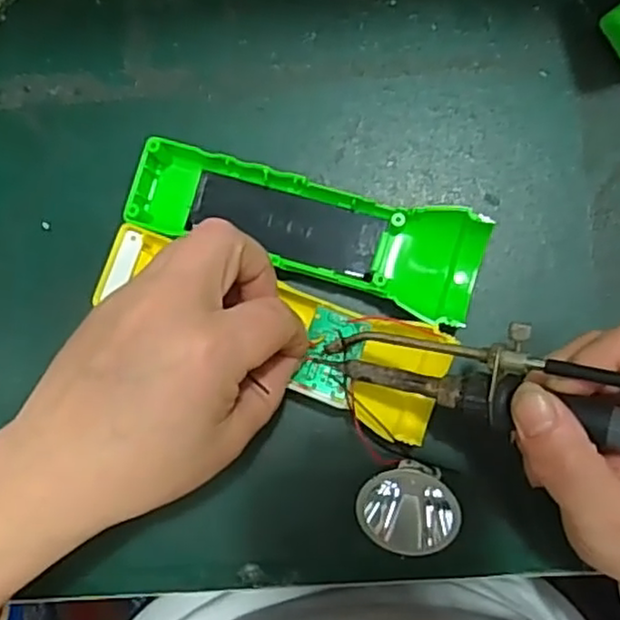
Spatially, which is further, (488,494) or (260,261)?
(488,494)

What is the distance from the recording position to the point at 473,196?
1.055 ft

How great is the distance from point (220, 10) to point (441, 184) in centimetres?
13.8

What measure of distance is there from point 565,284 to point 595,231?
0.094ft

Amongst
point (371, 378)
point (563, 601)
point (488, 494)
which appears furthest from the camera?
point (563, 601)

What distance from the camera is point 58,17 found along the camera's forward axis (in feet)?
1.129

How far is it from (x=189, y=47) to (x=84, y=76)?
53 mm

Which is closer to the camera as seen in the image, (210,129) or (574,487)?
(574,487)

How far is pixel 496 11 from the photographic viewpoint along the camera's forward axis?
0.329 m

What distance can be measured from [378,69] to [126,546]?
0.844 feet

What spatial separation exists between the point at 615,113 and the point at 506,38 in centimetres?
6.3

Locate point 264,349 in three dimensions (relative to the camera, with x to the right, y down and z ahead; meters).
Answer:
(-0.016, 0.014, 0.240)

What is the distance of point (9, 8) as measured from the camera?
0.346m

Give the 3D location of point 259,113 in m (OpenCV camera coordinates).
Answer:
(-0.025, -0.096, 0.334)

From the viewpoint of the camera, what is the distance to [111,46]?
0.341 m

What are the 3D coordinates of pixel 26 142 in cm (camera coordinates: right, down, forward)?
(-13.9, -8.2, 34.0)

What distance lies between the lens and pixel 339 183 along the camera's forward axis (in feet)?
1.084

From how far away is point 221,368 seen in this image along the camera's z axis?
0.224m

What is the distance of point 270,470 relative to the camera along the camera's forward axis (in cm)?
32.3

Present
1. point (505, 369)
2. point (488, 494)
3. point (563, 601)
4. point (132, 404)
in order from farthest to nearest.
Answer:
1. point (563, 601)
2. point (488, 494)
3. point (505, 369)
4. point (132, 404)

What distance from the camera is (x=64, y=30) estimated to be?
0.344 m

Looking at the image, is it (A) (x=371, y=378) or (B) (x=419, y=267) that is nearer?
(A) (x=371, y=378)

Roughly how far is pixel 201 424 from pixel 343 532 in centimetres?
12.3
